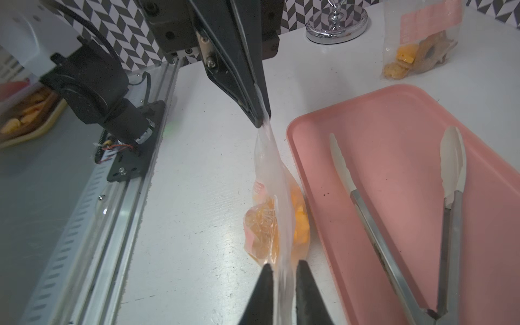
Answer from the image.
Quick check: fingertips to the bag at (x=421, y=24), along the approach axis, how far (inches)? 11.6 inches
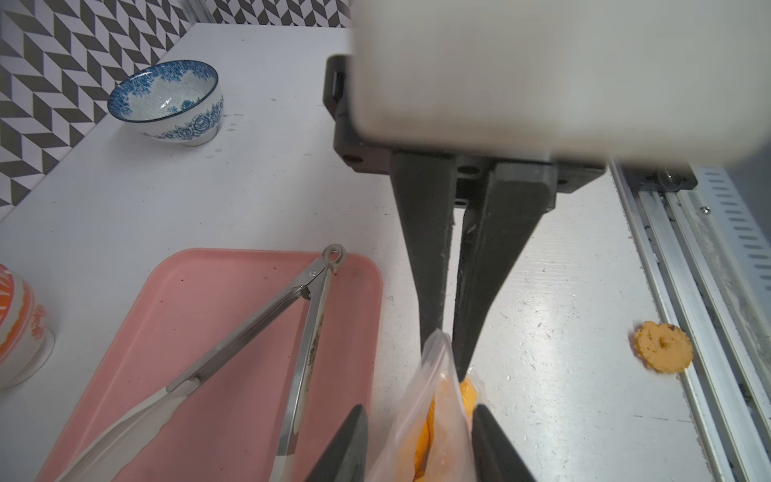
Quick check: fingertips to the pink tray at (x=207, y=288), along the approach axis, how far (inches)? 6.1 inches
